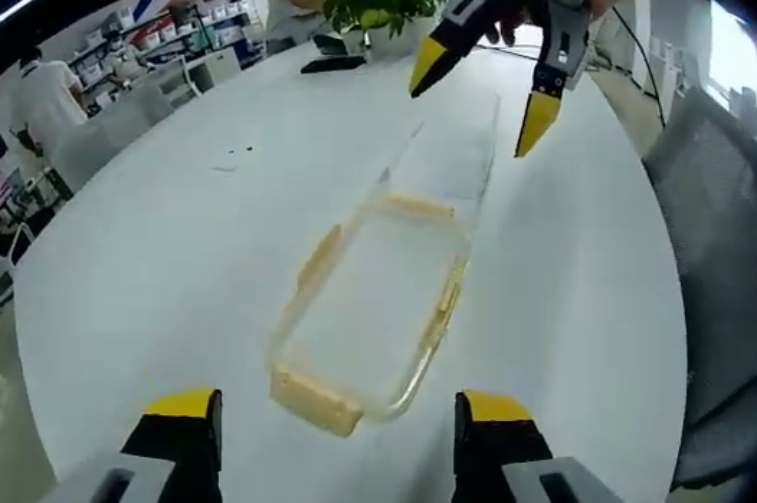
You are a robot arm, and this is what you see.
What gripper opening do I need for the container at [356, 337]?
A) 0.063 m
B) 0.107 m
-> B)
